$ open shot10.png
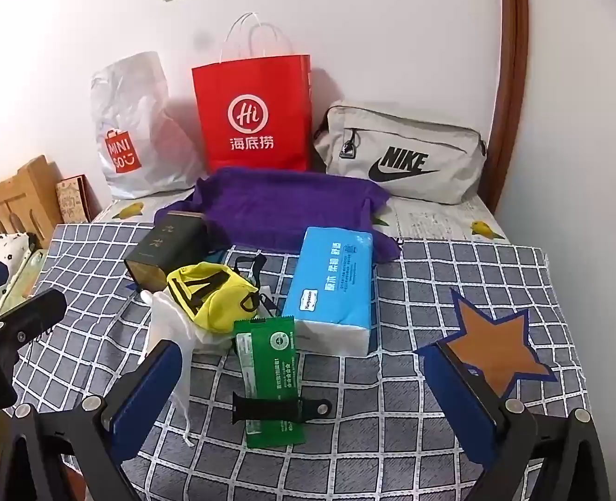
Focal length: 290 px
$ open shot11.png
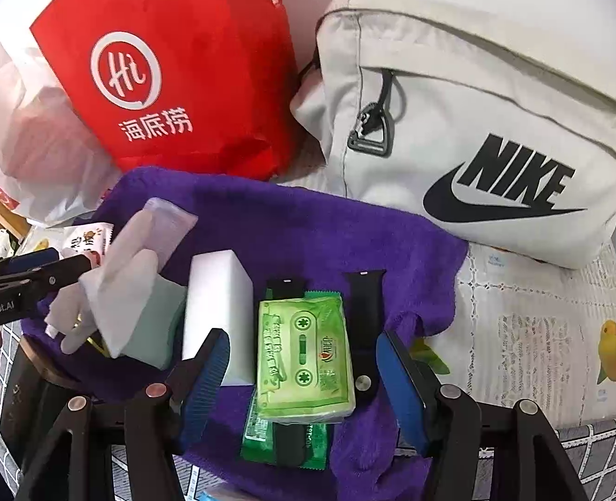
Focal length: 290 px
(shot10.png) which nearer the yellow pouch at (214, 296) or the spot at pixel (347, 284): The yellow pouch at (214, 296).
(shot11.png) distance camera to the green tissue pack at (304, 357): 15.3 centimetres.
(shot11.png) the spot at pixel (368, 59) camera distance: 16.5 centimetres.
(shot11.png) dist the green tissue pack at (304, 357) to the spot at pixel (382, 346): 6.1 centimetres.
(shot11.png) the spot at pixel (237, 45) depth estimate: 16.0 centimetres.
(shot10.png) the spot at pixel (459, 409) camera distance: 7.2 centimetres.
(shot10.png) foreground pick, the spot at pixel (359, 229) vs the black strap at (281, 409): The black strap at (281, 409).
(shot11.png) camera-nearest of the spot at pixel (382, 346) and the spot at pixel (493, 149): The spot at pixel (382, 346).
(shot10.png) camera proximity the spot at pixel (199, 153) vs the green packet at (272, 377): The green packet at (272, 377).
